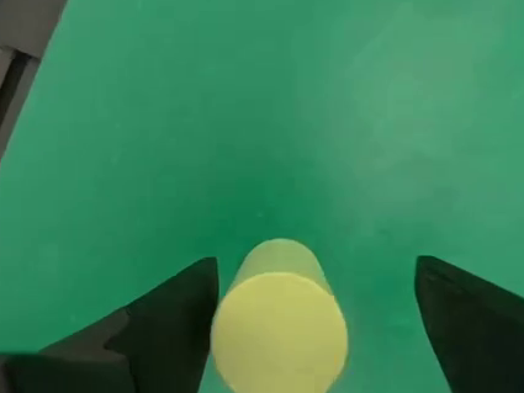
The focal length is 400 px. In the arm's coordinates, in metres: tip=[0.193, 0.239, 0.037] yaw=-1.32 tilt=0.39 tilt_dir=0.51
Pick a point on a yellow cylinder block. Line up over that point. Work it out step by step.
Yellow cylinder block: pixel (278, 323)
Going straight down, the gripper lands at: (315, 270)
Offset right in the image ≈ -0.007 m
Offset up in the image ≈ -0.007 m
Image right, in the arm's axes = (cos(yaw), sin(yaw)) = (cos(-1.32), sin(-1.32)) = (0.248, -0.969)
Image up, in the arm's axes = (-sin(yaw), cos(yaw)) = (0.969, 0.248)
Move = offset right × image right + offset up × image up = -0.007 × (0.248, -0.969) + (-0.007) × (0.969, 0.248) = (-0.009, 0.005) m
New position = tip + move = (0.193, 0.239) + (-0.009, 0.005) = (0.184, 0.244) m
Distance to move = √((-0.009)² + 0.005²) = 0.010 m
Lined up before the move (within 0.02 m)? 0.010 < 0.02, so yes
